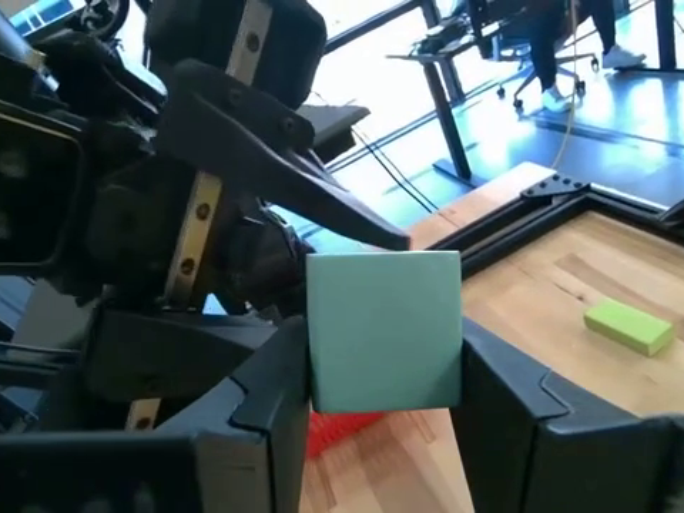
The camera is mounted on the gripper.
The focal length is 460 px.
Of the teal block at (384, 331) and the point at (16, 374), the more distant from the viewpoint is the point at (16, 374).
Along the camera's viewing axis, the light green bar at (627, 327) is 39.6 cm out.
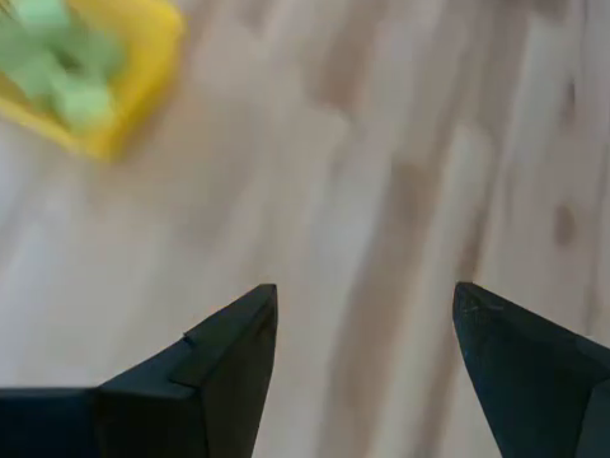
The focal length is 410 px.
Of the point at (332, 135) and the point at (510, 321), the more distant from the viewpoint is the point at (332, 135).
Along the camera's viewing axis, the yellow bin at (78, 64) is 30.7 cm out.
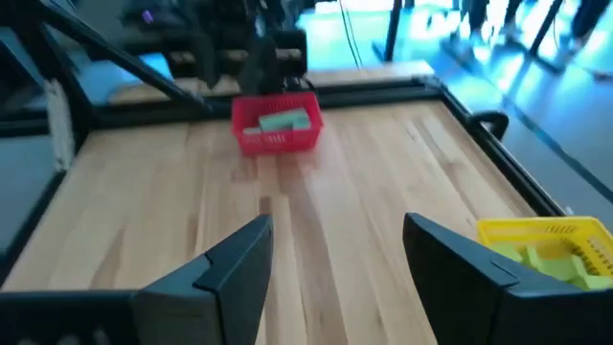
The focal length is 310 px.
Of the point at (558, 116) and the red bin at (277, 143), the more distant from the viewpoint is the point at (558, 116).
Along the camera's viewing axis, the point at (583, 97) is 233.6 cm out.
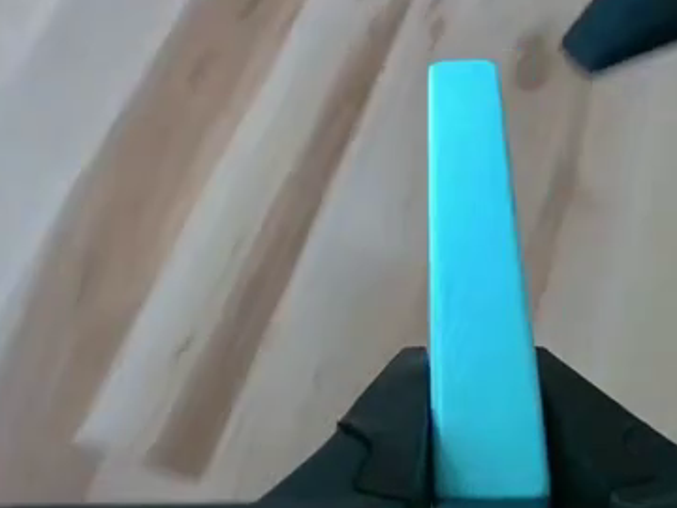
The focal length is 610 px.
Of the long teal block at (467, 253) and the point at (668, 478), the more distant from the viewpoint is the long teal block at (467, 253).
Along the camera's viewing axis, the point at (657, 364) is 24.7 cm out.
